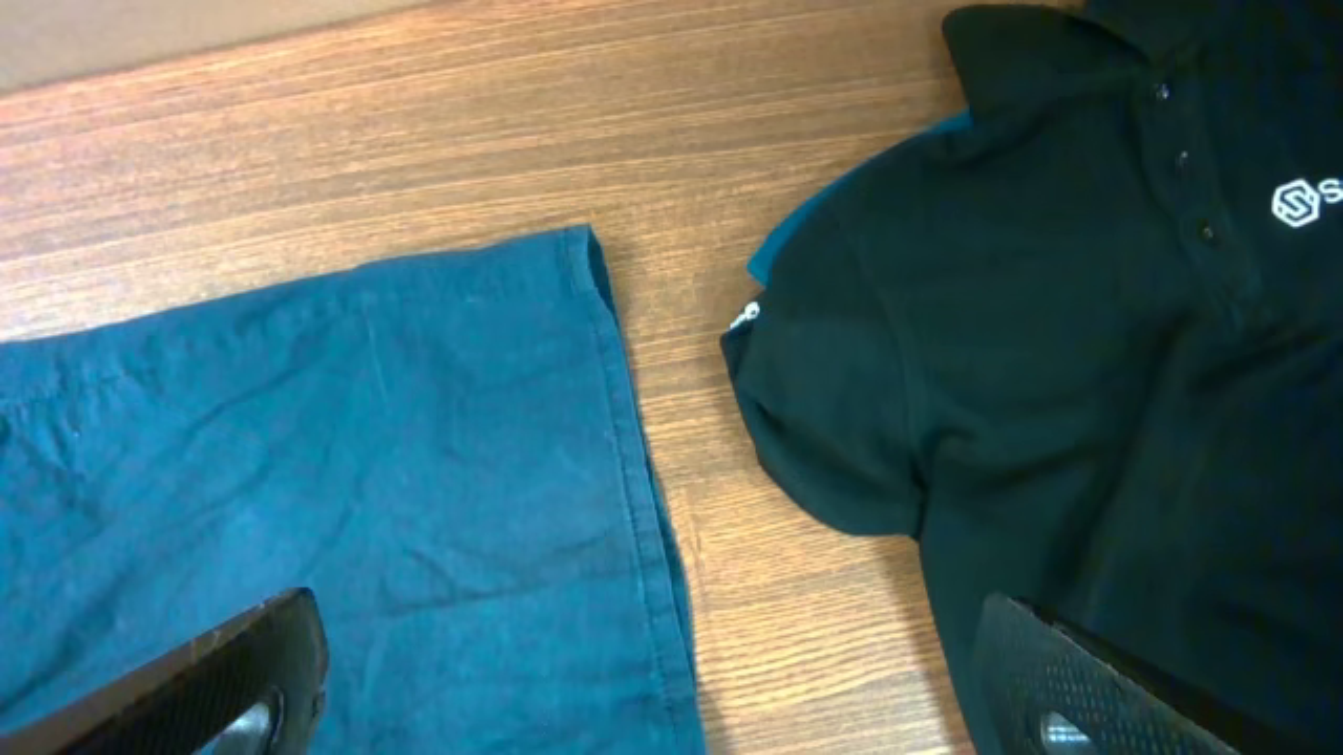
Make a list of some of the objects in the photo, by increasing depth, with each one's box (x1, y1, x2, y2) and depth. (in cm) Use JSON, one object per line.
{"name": "black polo shirt", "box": [724, 0, 1343, 751], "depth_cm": 30.5}
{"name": "blue cloth", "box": [0, 229, 705, 753], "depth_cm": 31.2}
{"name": "blue cloth", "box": [747, 111, 974, 285], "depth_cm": 32.8}

